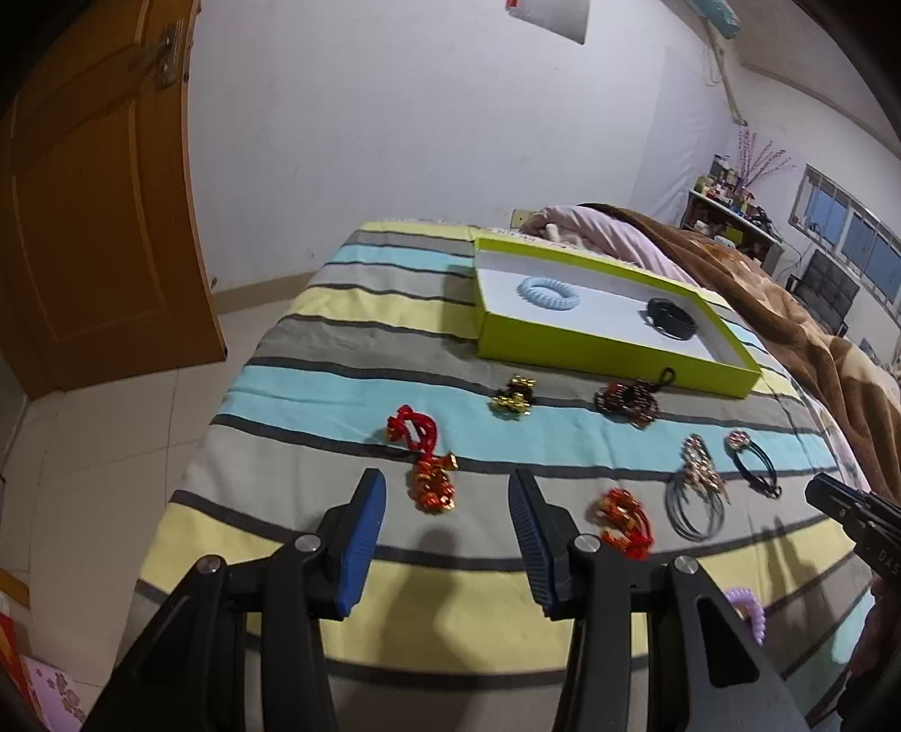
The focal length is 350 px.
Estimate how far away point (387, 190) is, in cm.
108.0
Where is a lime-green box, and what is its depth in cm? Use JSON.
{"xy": [605, 316], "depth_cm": 29.5}
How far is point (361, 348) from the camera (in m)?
0.22
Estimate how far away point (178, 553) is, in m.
0.10
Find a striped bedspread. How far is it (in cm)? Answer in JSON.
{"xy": [445, 644], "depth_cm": 10.3}
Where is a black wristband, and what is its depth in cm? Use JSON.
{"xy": [664, 313], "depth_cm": 28.8}
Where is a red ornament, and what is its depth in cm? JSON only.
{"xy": [433, 491], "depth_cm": 14.7}
